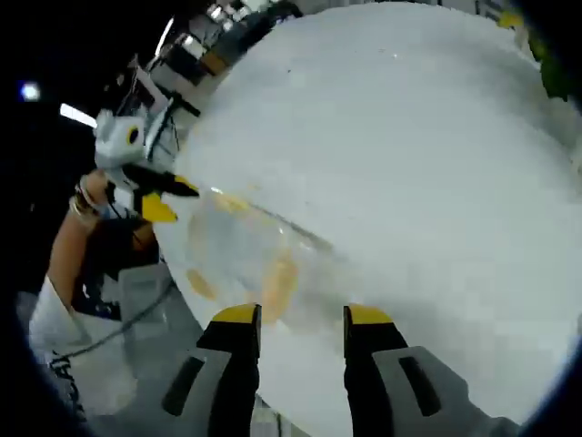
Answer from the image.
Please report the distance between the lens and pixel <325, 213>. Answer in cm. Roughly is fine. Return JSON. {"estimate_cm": 22}
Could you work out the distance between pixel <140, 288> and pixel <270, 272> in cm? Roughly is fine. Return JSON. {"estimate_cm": 41}
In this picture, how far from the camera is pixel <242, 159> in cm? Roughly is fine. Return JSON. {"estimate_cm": 35}
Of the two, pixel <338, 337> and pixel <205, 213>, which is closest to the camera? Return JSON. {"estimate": "pixel <338, 337>"}
